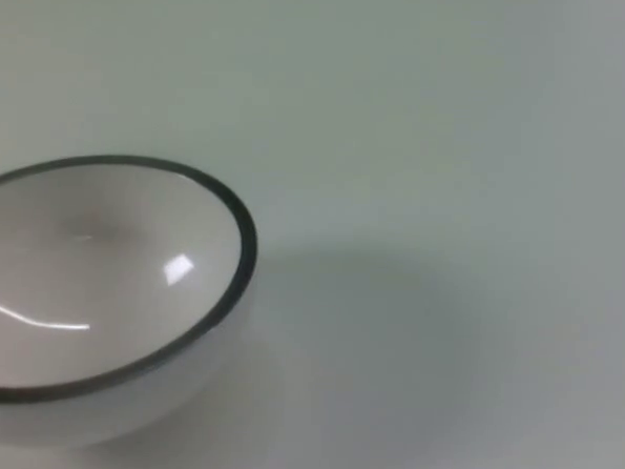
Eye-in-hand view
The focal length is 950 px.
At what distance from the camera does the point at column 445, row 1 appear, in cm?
The camera is 55.1 centimetres from the point at column 445, row 1.
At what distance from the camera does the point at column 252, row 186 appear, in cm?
The camera is 41.5 centimetres from the point at column 252, row 186.
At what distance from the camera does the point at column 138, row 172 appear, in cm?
The camera is 33.4 centimetres from the point at column 138, row 172.
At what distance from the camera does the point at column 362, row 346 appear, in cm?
The camera is 33.5 centimetres from the point at column 362, row 346.
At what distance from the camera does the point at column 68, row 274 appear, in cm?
The camera is 33.3 centimetres from the point at column 68, row 274.
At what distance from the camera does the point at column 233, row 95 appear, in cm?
The camera is 47.8 centimetres from the point at column 233, row 95.
